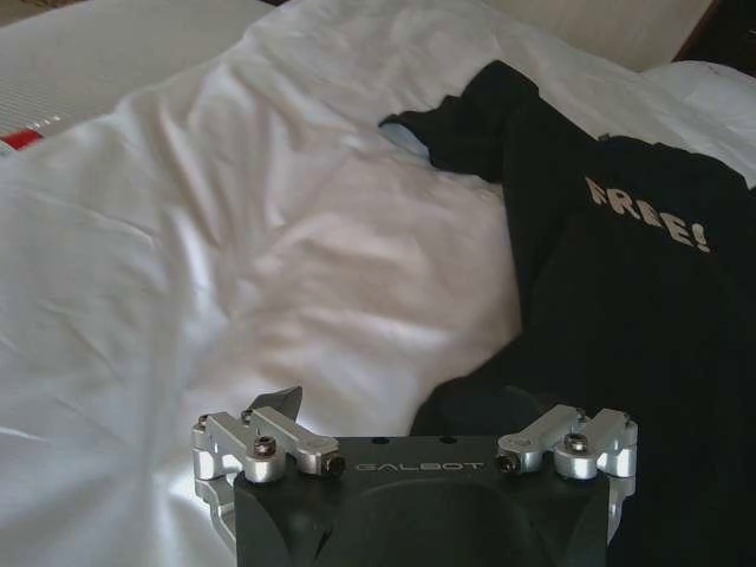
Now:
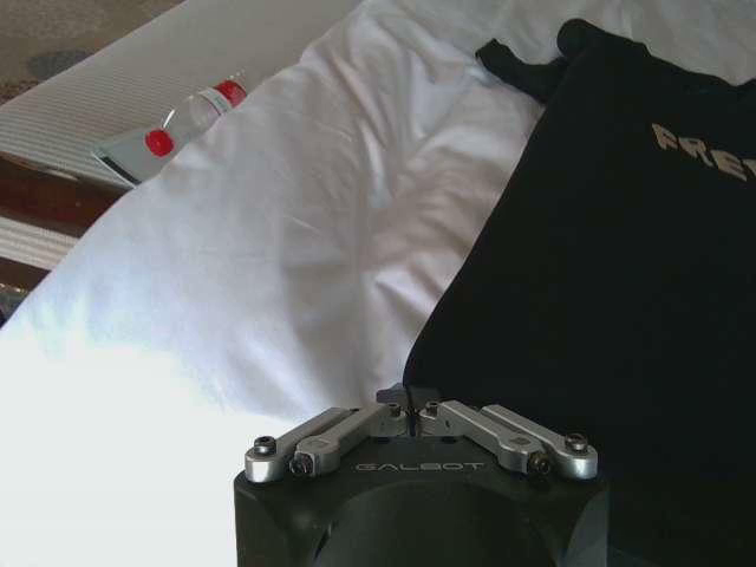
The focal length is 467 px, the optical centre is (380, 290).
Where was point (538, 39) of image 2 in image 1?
[429, 102]
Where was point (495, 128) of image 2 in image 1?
[376, 215]
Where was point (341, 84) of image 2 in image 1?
[157, 151]
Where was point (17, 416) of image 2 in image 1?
out of view
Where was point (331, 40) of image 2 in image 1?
[166, 89]
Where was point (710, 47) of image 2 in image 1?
[597, 123]
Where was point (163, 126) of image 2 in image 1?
out of view
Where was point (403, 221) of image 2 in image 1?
[232, 369]
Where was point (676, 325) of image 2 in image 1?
[634, 524]
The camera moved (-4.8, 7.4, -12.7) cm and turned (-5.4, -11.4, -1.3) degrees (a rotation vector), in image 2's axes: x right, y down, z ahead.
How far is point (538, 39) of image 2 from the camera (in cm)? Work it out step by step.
Match in image 1: (429, 102)
Lens distortion: small
Corrected for the turn = (429, 102) rotated by (5.4, 11.4, 1.3) degrees = (536, 41)
Disparity in x = 536 - 538 = -2 px, too small to triangulate
Depth by eye: about 65.1 cm
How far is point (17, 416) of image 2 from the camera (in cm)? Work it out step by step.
Match in image 1: out of view, so can't triangulate
Depth by eye: about 24.2 cm
